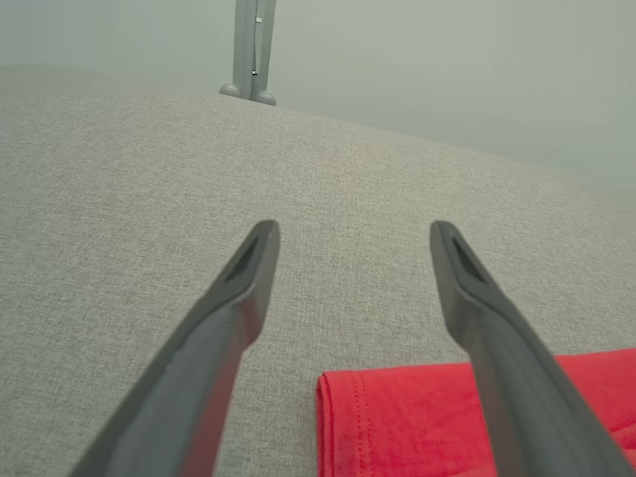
(1) What is the distance between pixel column 243, row 268 and pixel column 271, row 61, measured point to point? In meters, please. Roughly is fine. Use a full sentence.
Solution: The segment joining pixel column 243, row 268 and pixel column 271, row 61 has a length of 0.65 m.
(2) Pixel column 461, row 326 is less than 0.05 m from camera, true? Yes or no?
Solution: No.
(3) Find the depth of pixel column 18, row 316. In meters, please. Roughly is fine. Use a full sentence.
Solution: As far as I can tell, pixel column 18, row 316 is 0.20 m from the camera.
(4) Which one is closer to the lens, pixel column 271, row 61 or pixel column 311, row 292, in this image? Use a full sentence.
Solution: Between pixel column 271, row 61 and pixel column 311, row 292, the one more in the foreground is pixel column 311, row 292.
(5) Distance, pixel column 461, row 326 to pixel column 316, row 13? In meters, please. Roughly is fine. Use a full sentence.
Solution: The direct distance between pixel column 461, row 326 and pixel column 316, row 13 works out to 0.64 m.
(6) Out of pixel column 85, row 245 and pixel column 316, row 13, which is closer in? Use a full sentence.
Solution: Of pixel column 85, row 245 and pixel column 316, row 13, nearest the camera position is pixel column 85, row 245.
